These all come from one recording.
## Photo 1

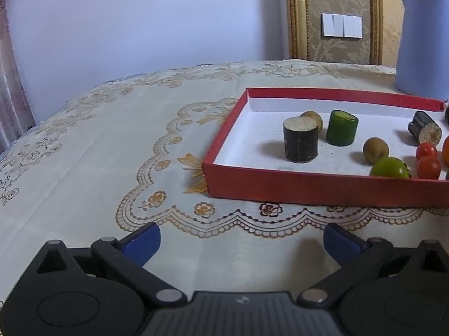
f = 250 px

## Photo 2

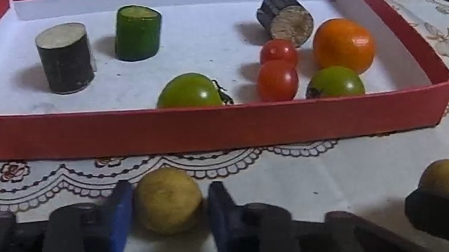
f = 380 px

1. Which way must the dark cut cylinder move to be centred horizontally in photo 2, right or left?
right
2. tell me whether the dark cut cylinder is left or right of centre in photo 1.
right
